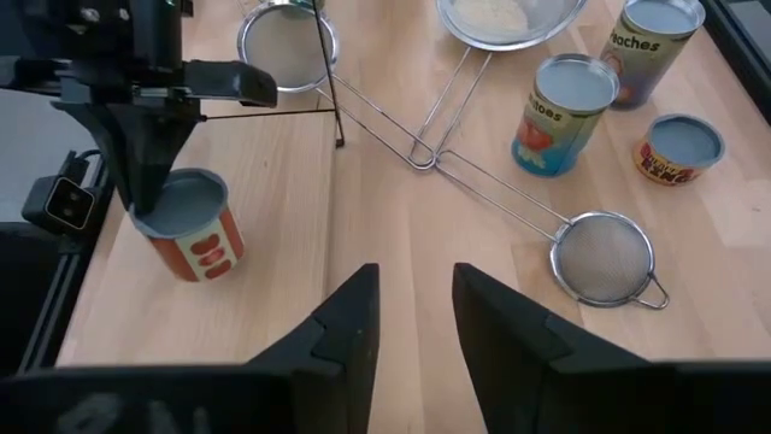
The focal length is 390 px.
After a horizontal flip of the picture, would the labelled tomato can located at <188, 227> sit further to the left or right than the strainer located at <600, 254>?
right
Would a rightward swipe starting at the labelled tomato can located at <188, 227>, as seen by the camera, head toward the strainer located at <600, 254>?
yes
